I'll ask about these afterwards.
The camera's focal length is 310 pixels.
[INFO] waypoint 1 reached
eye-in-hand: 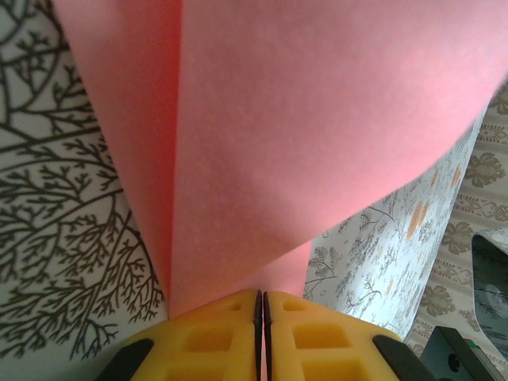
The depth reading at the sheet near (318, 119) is 8.2 cm.
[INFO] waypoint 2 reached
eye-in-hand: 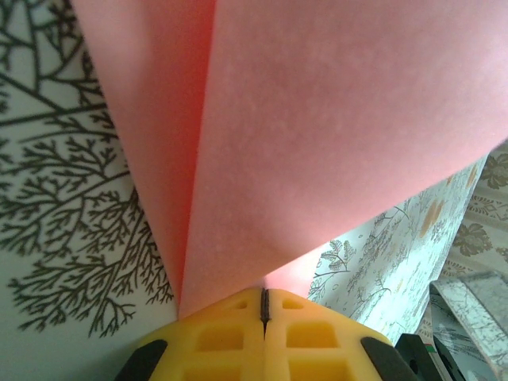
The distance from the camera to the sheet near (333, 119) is 6.0 cm.
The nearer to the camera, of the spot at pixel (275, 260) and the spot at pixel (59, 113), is the spot at pixel (59, 113).
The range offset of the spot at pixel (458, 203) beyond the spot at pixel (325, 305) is 27.8 cm.
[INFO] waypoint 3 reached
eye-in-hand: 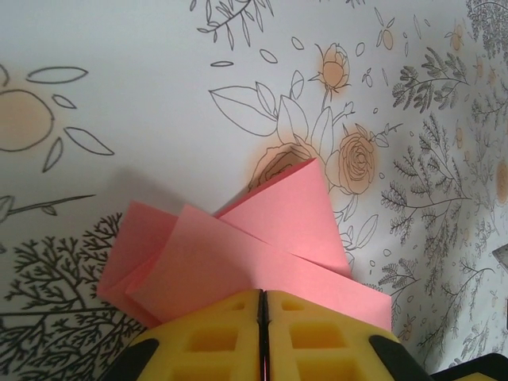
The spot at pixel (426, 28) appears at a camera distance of 17.3 cm.
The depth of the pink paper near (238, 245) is 8.7 cm.
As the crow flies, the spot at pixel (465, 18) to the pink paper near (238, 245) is 23.5 cm.
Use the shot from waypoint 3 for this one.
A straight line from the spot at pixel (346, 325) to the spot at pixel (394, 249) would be 9.6 cm long.
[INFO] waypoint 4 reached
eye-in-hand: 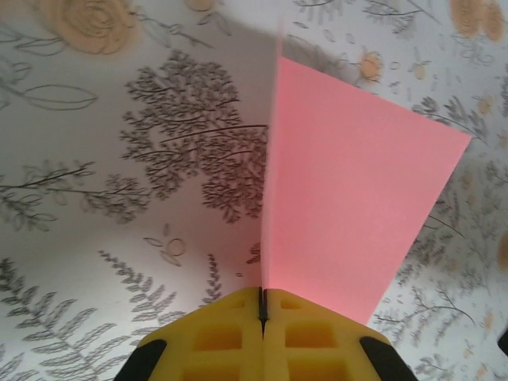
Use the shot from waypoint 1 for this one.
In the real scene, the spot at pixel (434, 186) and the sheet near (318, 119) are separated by 29.8 cm, point to point.
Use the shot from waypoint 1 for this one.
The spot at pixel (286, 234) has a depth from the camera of 9.2 cm.
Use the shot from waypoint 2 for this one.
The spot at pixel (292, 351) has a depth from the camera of 5.9 cm.
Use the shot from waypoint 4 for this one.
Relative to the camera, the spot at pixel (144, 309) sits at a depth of 12.3 cm.
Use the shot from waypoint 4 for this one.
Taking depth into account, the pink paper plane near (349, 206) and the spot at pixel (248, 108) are 6.2 cm apart.
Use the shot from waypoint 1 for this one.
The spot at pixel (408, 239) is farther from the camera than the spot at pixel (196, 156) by 23.2 cm.
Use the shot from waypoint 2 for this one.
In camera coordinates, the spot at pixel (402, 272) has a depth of 27.4 cm.
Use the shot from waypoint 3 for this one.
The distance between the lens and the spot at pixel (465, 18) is 21.0 cm.
